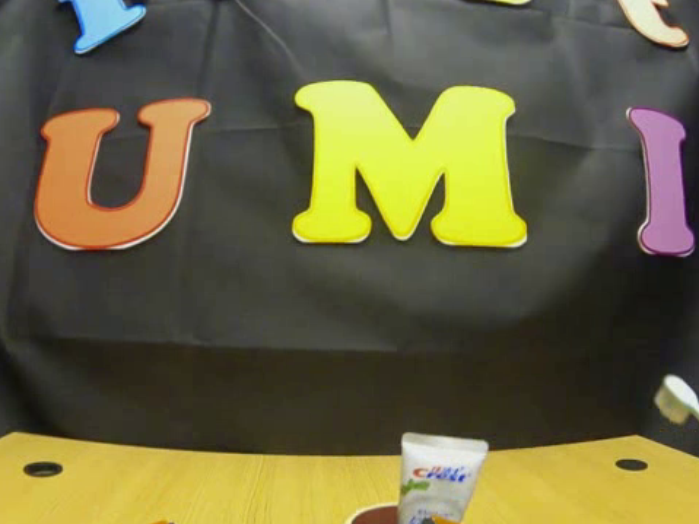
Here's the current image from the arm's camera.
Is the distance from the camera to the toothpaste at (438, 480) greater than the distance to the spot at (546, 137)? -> No.
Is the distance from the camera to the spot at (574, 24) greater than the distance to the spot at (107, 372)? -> Yes.
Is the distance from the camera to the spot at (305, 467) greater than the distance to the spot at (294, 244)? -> No.
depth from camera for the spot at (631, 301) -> Approx. 65.2 centimetres.
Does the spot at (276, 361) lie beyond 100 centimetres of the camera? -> No.
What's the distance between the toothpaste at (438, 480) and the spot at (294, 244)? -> Approx. 47.5 centimetres.
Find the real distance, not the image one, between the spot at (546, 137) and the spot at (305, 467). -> Approx. 67.2 centimetres.
